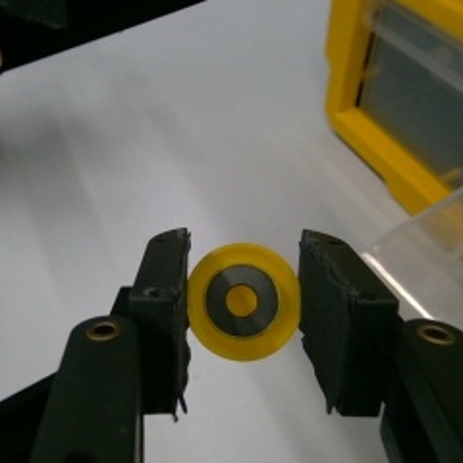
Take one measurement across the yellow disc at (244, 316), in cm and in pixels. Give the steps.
Physical size ≈ 2.4 cm
Opposite edges: (244, 244), (244, 359)
Size in pixels = 359 - 244 = 115 px
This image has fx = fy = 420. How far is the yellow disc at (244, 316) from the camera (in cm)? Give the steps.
Depth = focal length * physical size / size in pixels = 420 * 2.4 / 115 = 8.8 cm
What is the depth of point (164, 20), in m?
0.43
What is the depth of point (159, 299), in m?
0.07
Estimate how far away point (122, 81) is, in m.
0.38
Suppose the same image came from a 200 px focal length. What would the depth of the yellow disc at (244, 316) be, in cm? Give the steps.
Depth = focal length * physical size / size in pixels = 200 * 2.4 / 115 = 4.2 cm
